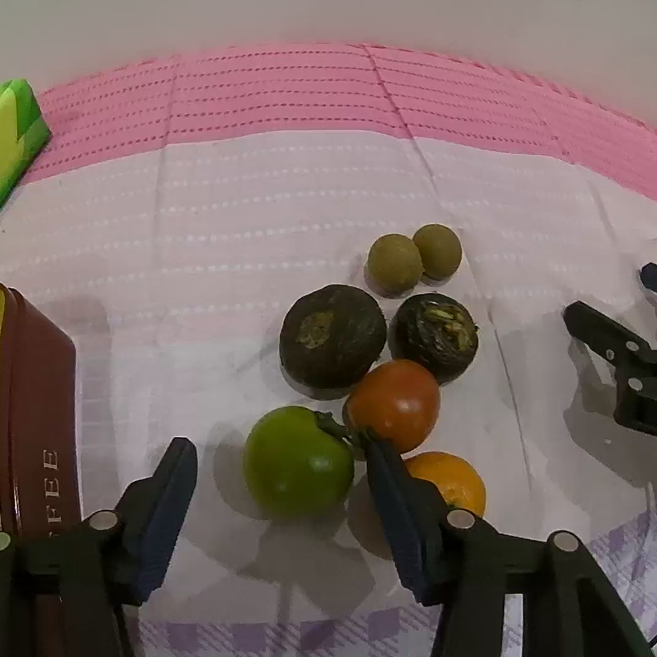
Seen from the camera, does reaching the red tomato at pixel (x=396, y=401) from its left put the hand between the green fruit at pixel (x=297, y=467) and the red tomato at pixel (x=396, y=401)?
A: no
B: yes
B
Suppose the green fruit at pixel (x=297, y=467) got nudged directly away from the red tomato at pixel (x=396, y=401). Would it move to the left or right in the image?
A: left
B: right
A
